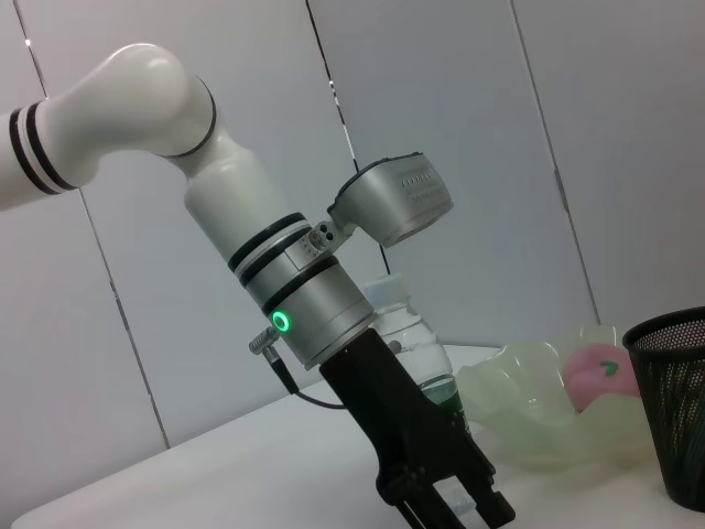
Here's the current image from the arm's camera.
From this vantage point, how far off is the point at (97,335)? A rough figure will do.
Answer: 34 inches.
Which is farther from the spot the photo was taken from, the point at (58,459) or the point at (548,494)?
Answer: The point at (58,459).
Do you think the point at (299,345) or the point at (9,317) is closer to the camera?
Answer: The point at (299,345).
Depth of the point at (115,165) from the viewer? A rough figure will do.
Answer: 35 inches.
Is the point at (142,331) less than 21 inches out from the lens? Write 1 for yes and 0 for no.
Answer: 0
